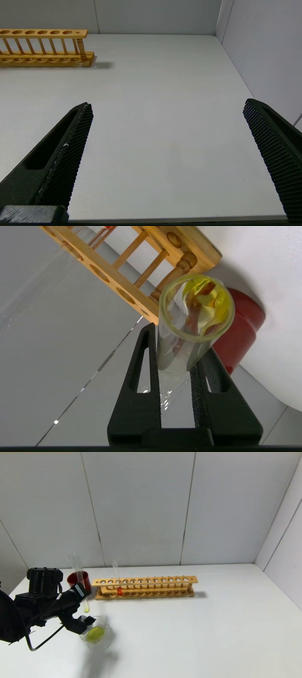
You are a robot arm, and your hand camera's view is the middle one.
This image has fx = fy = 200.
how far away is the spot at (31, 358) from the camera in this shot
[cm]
36.6 centimeters
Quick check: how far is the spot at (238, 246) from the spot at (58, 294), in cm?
31.4 centimeters
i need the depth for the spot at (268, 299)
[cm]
19.7 centimeters
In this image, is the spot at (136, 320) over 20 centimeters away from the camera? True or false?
true
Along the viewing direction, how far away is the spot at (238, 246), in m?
0.166 meters
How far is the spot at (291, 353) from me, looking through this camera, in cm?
25.5 centimeters
